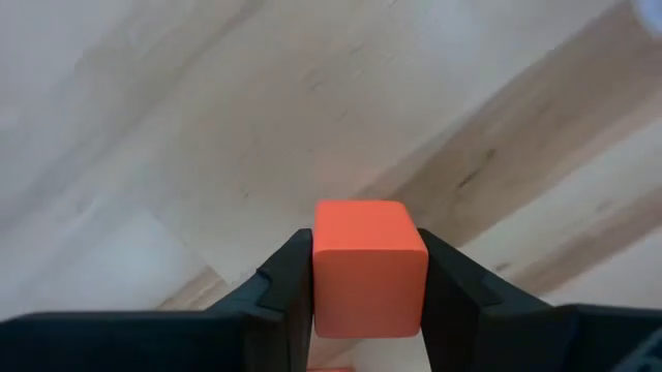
How wide do my fingers need to spread to hold the orange block at (x=368, y=247)?
(a) 29 millimetres
(b) 13 millimetres
(c) 6 millimetres
(d) 61 millimetres
a
What's the range from the camera to the orange block at (x=368, y=247)?
(a) 47 millimetres
(b) 83 millimetres
b
